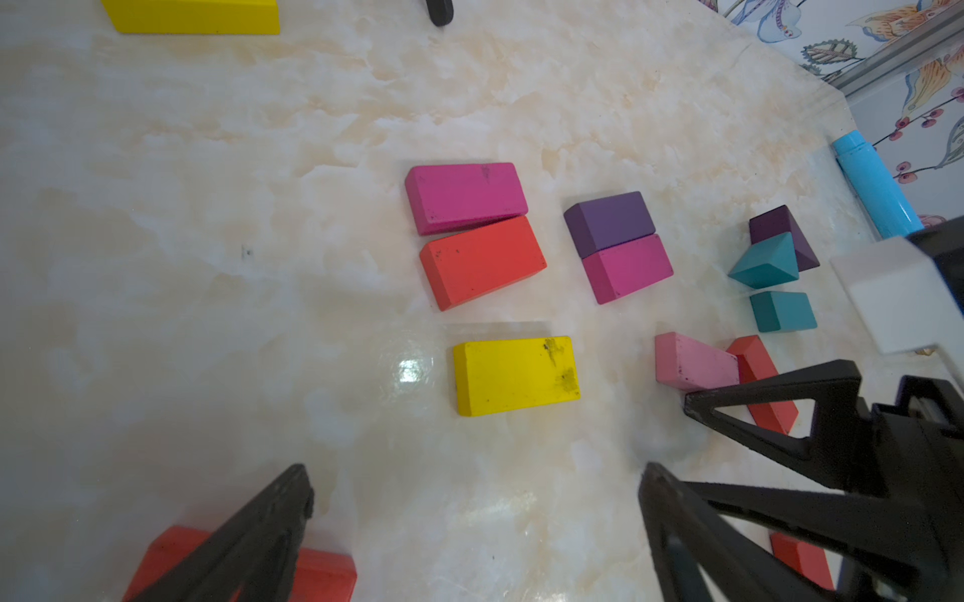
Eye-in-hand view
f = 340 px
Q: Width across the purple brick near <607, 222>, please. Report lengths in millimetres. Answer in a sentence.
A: The purple brick near <607, 222> is approximately 29 mm in width.
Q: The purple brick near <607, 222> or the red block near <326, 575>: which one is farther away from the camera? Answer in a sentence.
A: Between the purple brick near <607, 222> and the red block near <326, 575>, the greater distance from the camera belongs to the purple brick.
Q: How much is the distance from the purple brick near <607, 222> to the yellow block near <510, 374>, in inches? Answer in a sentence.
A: The real-world distance between the purple brick near <607, 222> and the yellow block near <510, 374> is approximately 4 in.
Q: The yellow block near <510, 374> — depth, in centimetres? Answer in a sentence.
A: The yellow block near <510, 374> appears at a camera distance of 15 cm.
